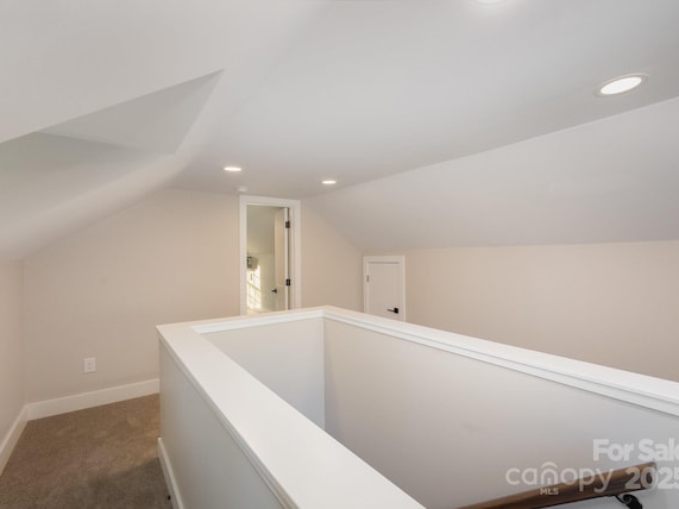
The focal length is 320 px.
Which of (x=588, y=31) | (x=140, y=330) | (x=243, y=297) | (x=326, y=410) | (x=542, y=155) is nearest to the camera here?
(x=588, y=31)

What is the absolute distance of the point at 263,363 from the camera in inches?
91.1

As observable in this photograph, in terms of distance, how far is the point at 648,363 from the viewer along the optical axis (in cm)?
226

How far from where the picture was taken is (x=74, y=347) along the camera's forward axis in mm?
2761

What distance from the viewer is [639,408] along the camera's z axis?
1.11 meters

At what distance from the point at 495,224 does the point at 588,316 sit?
1.00 metres

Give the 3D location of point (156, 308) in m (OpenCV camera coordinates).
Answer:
(-1.81, 0.53, 3.13)

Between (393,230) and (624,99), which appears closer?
(624,99)

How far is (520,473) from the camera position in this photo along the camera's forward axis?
4.58 ft

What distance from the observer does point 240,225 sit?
3.64 metres

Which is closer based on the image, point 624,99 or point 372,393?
point 624,99

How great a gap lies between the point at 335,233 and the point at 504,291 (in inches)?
88.1

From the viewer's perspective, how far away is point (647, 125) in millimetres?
1654

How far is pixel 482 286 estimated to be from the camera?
322 cm

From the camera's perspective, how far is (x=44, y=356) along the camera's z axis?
2643 mm

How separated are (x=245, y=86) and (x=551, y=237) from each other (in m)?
2.59

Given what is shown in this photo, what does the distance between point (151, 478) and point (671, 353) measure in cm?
345

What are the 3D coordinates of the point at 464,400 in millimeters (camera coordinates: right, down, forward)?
(627, 733, 1619)

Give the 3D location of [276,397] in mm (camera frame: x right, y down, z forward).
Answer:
(-216, 489, 1088)

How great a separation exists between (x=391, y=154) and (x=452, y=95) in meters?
0.85

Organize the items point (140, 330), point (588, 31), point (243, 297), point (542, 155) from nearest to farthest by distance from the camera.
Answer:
point (588, 31), point (542, 155), point (140, 330), point (243, 297)

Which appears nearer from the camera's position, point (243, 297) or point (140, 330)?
point (140, 330)

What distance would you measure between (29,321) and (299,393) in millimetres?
2293
